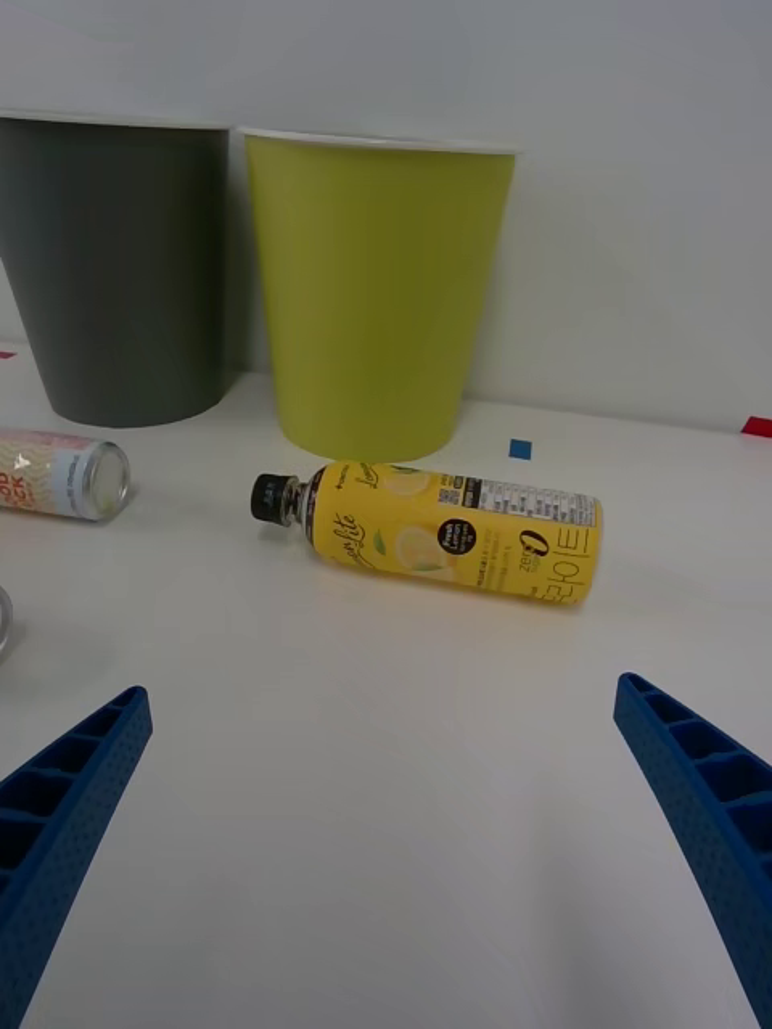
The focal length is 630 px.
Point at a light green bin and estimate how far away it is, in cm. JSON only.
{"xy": [373, 290], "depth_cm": 42.8}
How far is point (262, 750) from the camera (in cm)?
27.9
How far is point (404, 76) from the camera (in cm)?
52.0
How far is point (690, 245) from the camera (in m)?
0.541
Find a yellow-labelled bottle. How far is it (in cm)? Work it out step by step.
Position in the image: (436, 531)
Edge pixels: (251, 497), (597, 555)
Apparent span = √((597 - 251)² + (555 - 497)²) = 351 px
Actual span ≈ 20.3 cm
Distance = focal length · actual span / apparent span = 630 · 20.3 / 351 = 36.4 cm
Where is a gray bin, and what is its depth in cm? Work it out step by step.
Position in the image: (114, 266)
Edge pixels: (114, 125), (116, 426)
Apparent span = √((116 - 114)² + (426 - 125)²) = 301 px
Actual span ≈ 22.7 cm
Distance = focal length · actual span / apparent span = 630 · 22.7 / 301 = 47.5 cm
